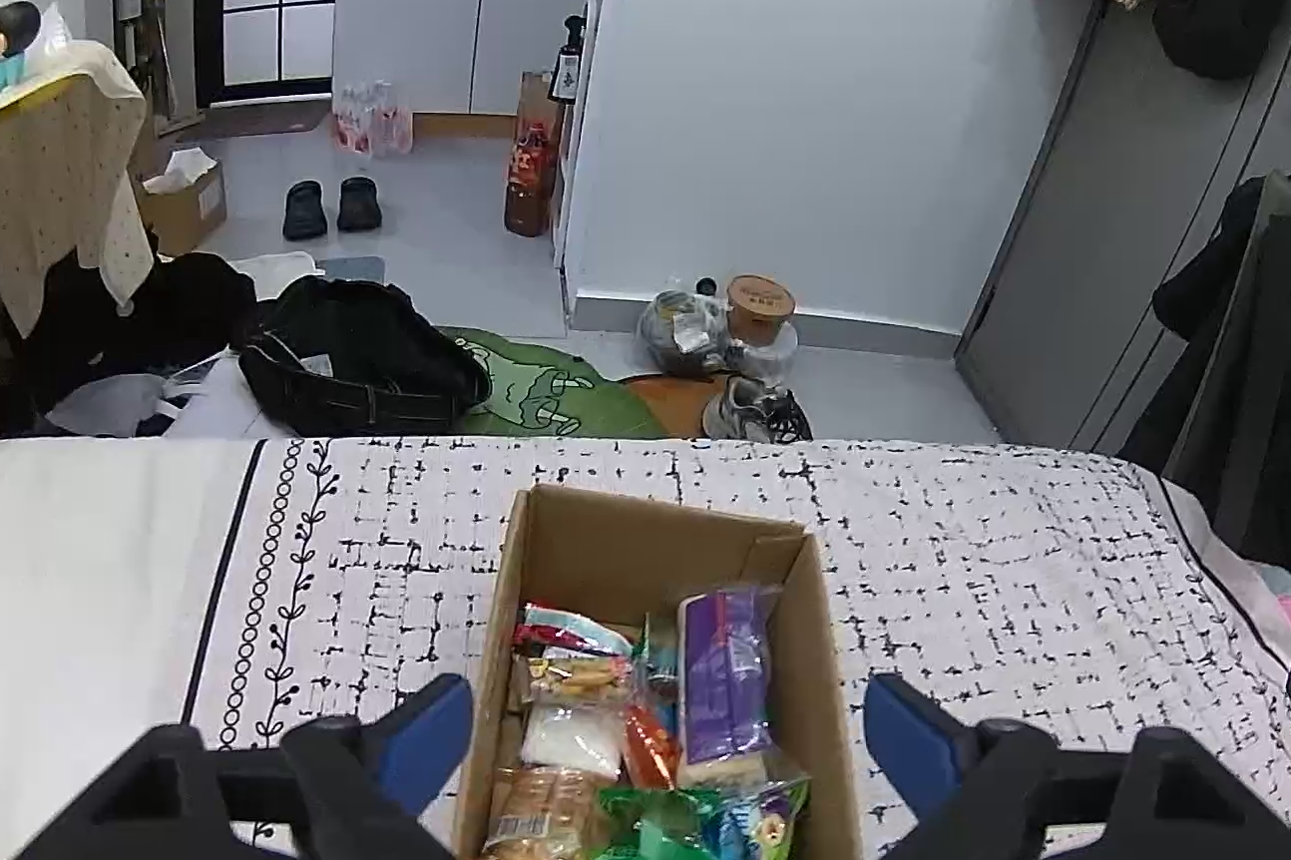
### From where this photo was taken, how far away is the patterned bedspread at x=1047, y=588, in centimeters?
51.2 cm.

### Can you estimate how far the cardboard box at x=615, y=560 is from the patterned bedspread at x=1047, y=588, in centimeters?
33.6 cm.

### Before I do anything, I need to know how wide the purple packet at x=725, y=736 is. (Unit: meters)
0.043 m.

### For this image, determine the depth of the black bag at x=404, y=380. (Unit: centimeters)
107.7 cm.

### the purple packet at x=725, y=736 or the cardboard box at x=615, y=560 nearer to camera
The purple packet.

